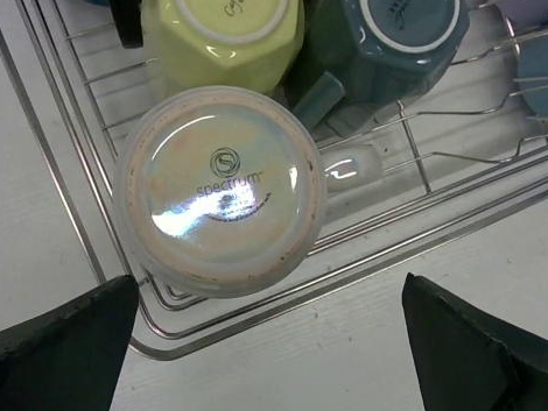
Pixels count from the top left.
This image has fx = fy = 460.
(1) If this photo were printed on thin paper and viewed from the printed side, on which side would the teal cup seen at x=388, y=15 be: right or left?
Solution: right
(2) A robot computes the horizontal offset from the yellow-green faceted ceramic cup seen at x=222, y=11 to the teal cup seen at x=388, y=15 in image pixels, with x increasing rightward. Is that offset positive or negative?
Solution: positive
